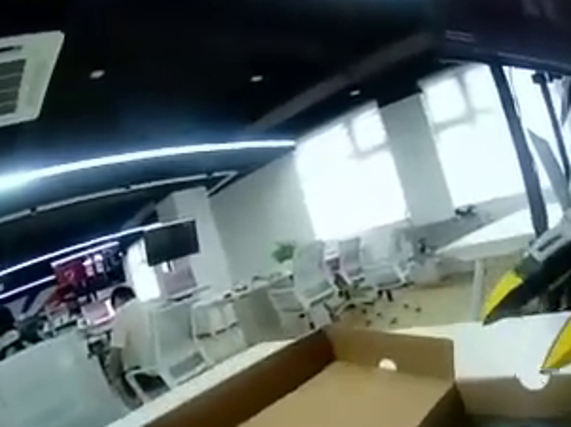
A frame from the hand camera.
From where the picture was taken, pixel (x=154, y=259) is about 3.50 metres away.
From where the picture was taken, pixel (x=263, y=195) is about 6.13 metres away.
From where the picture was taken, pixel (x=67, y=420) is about 0.85 metres away.
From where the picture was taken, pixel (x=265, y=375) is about 0.36 metres away.
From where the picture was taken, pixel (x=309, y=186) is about 5.81 metres away.
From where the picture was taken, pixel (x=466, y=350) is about 0.59 metres away.
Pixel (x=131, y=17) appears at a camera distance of 2.20 metres.
